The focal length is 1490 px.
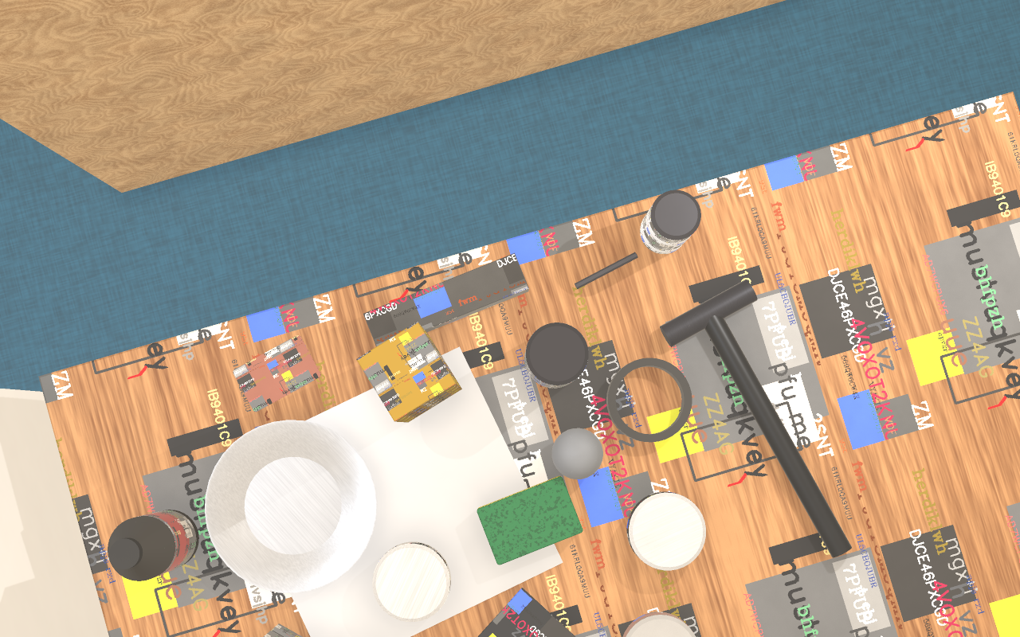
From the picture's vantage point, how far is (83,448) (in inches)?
65.63

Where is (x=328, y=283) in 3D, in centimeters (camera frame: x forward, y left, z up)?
(244.0, 29.8, 5.8)

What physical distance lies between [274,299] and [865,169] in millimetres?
1096

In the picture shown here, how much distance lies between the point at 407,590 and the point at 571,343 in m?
0.329

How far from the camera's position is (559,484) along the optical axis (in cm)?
163.5

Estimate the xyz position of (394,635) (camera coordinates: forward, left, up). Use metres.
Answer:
(1.649, 0.129, -0.352)

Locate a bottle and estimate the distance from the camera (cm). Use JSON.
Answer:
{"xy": [152, 545], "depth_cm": 149.8}

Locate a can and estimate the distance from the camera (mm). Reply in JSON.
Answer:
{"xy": [670, 221], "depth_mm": 1552}

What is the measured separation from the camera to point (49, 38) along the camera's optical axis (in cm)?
163.2

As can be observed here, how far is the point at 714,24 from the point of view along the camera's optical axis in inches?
97.37

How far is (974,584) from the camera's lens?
5.438 ft

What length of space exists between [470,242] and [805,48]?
0.643 m

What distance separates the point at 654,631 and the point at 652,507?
0.441ft

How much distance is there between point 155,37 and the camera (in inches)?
68.21

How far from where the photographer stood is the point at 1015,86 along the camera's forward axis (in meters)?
2.466

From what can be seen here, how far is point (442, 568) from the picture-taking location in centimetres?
162.0

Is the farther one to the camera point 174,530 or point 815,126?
point 815,126

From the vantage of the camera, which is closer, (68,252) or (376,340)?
(376,340)
